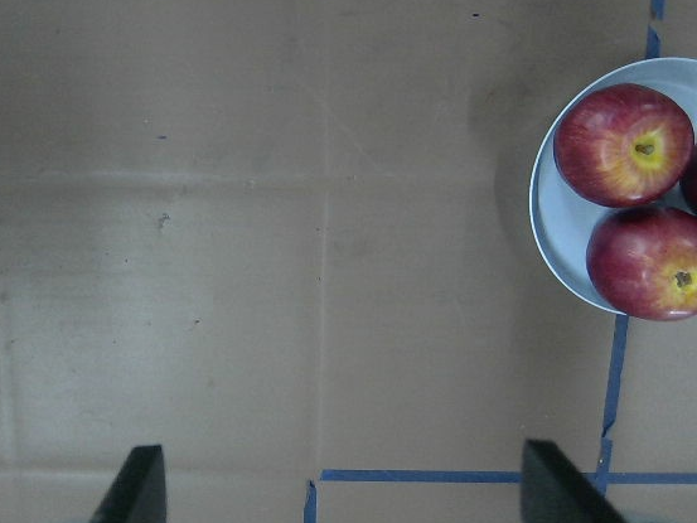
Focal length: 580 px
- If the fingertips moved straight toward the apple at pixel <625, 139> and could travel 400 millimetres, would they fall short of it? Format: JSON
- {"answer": false}
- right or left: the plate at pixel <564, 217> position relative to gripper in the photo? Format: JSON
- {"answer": "right"}
